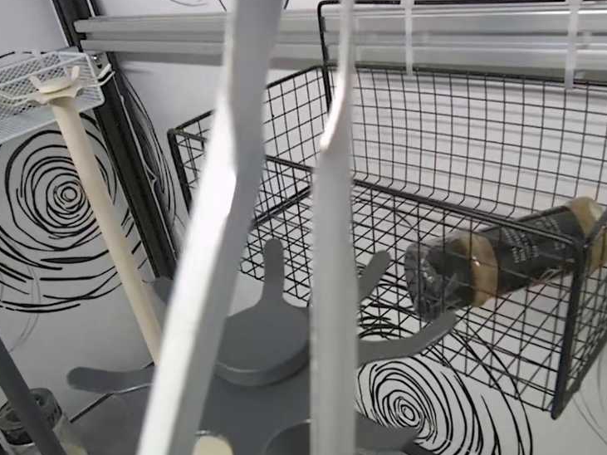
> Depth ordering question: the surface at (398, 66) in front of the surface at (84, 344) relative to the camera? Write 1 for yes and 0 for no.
1
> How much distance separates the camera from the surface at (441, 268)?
0.29 m.
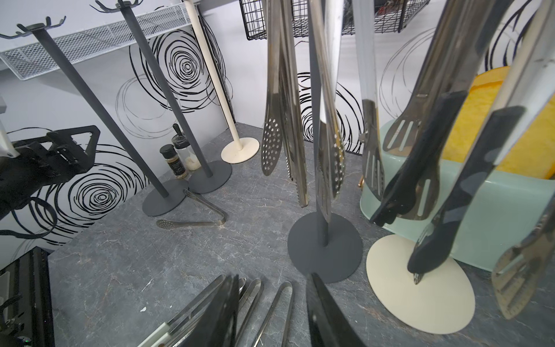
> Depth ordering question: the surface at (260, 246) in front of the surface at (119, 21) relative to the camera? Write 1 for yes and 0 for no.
1
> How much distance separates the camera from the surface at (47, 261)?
0.50 m.
